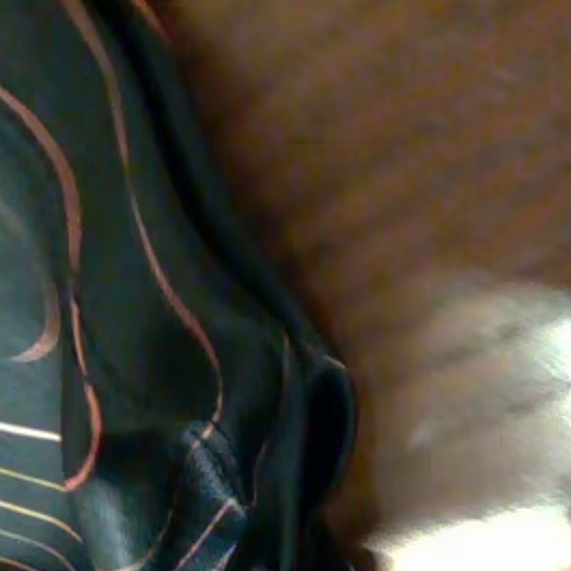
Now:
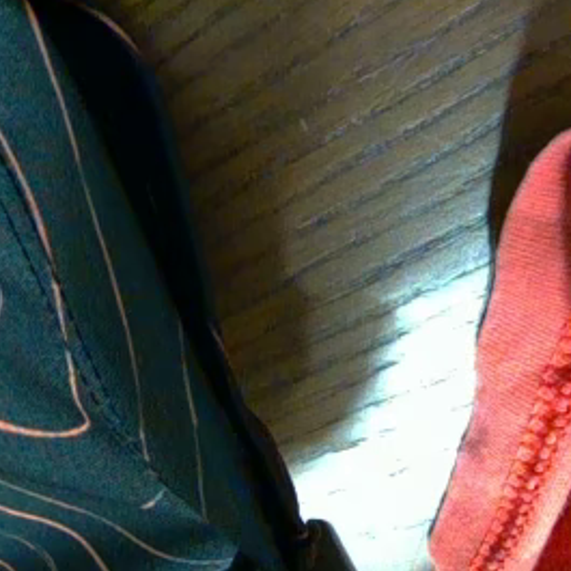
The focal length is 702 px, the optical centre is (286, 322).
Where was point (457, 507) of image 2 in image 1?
out of view
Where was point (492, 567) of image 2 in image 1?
out of view
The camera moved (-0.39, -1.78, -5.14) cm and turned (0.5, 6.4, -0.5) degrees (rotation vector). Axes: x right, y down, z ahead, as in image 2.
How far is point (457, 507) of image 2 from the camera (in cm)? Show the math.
Same point in image 1: out of view, so can't triangulate
Depth ≈ 12.0 cm
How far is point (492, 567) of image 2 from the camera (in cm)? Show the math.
Same point in image 1: out of view, so can't triangulate
Depth ≈ 11.4 cm
